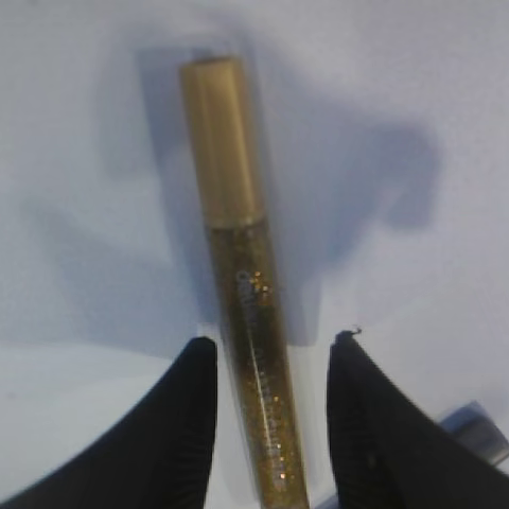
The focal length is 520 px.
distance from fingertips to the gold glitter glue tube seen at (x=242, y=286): 2.3 cm.
